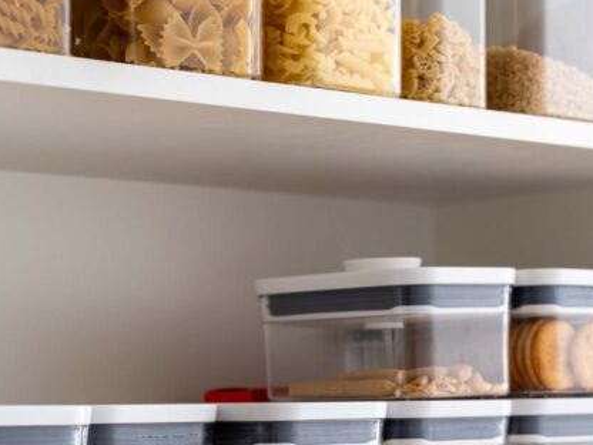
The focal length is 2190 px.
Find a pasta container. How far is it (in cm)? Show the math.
Pixel: (388, 333)
Opposite edges: (265, 335), (508, 327)
Size in the image = sqrt((508 - 265)**2 + (335 - 327)**2) = 243 px
Actual size ~ 19.5 cm
Depth = focal length * actual size / size in the image = 2190 * 19.5 / 243 = 175.7 cm
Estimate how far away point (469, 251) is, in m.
2.175
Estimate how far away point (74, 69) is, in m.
1.522
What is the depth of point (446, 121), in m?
1.710
